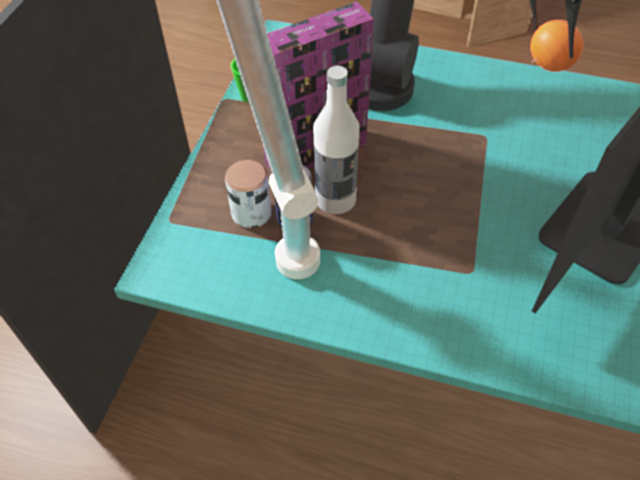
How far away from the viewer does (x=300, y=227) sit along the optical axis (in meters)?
1.095

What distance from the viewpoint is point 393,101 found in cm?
141.5

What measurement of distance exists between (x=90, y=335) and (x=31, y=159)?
57.5 cm

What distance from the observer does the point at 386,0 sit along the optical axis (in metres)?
1.307

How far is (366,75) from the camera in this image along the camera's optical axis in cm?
123.4

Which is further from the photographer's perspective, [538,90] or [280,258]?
[538,90]

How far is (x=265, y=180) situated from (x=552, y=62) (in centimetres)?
49.8

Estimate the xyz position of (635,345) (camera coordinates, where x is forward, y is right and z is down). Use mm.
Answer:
(1103, 510, 171)

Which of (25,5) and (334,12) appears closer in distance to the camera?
(334,12)

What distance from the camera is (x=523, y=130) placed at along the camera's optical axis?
55.09 inches

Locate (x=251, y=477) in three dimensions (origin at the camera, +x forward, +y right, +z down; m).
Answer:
(1.849, -0.186, 0.644)

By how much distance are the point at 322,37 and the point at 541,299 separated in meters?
0.541

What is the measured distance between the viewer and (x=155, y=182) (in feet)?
6.354

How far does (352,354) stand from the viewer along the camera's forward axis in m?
1.112

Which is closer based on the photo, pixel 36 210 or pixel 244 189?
pixel 244 189

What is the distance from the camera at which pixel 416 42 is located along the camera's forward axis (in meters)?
1.385

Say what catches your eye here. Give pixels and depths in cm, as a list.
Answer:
- can (248, 193): 117.3 cm

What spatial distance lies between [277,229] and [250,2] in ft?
1.830
